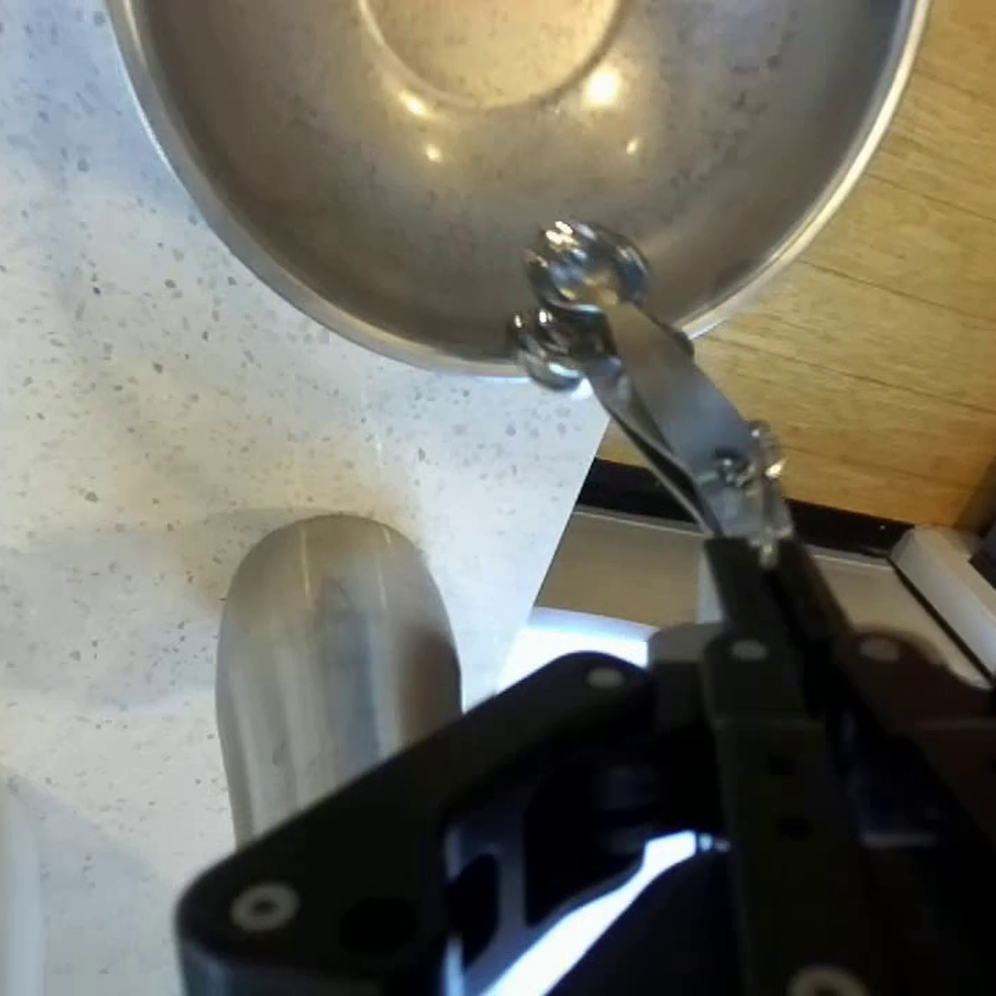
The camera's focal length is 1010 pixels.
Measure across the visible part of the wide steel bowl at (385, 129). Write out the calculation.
Real size ≈ 17.4 cm
Edges: (187, 187), (850, 187)
Apparent size = 850 - 187 = 663 px
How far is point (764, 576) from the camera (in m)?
0.154
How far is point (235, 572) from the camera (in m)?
0.385
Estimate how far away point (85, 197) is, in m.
0.301
